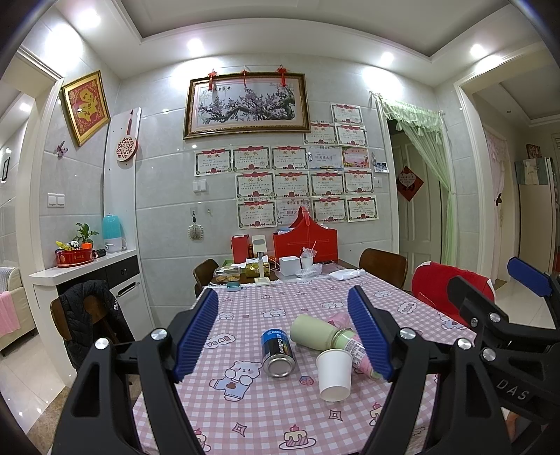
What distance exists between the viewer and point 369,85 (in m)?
1.568

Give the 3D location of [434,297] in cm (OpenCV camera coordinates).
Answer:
(66.6, 27.8, 73.7)

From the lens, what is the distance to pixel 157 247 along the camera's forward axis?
145.5 centimetres

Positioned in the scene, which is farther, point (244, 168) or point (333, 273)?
point (244, 168)

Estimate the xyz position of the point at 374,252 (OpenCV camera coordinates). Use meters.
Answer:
(0.572, 0.114, 1.250)

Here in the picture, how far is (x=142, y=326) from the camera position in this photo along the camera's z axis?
4.274 feet

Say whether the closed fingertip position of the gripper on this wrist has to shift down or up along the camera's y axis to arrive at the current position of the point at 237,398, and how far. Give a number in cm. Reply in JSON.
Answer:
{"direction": "down", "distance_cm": 27.6}

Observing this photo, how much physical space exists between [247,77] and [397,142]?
189.8 centimetres

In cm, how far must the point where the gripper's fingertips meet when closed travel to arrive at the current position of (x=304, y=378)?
35.8

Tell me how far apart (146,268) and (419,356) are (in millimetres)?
1801

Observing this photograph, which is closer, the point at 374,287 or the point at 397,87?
the point at 374,287

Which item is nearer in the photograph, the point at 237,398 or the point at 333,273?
the point at 237,398

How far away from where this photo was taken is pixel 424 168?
1992 mm

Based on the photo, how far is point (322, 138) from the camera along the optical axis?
60.97 inches

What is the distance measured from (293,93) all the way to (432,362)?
184.4cm

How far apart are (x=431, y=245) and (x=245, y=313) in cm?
229.4

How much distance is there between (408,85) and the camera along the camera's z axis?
5.385ft

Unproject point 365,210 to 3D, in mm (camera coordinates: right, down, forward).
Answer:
(670, -189, 1635)

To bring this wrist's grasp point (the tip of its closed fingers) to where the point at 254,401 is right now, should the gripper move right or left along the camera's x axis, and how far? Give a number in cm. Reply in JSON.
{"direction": "left", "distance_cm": 5.0}

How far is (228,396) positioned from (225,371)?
83 millimetres

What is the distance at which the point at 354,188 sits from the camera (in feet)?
5.282

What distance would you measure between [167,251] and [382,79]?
8.295 feet

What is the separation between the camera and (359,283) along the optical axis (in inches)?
36.12

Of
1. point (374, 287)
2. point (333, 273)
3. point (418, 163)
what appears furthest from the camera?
point (418, 163)

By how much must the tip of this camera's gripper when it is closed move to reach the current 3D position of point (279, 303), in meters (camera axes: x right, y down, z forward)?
(-0.008, 0.227, 0.648)

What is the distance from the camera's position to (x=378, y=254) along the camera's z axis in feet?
3.926

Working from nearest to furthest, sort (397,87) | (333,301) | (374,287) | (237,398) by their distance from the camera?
(237,398), (333,301), (374,287), (397,87)
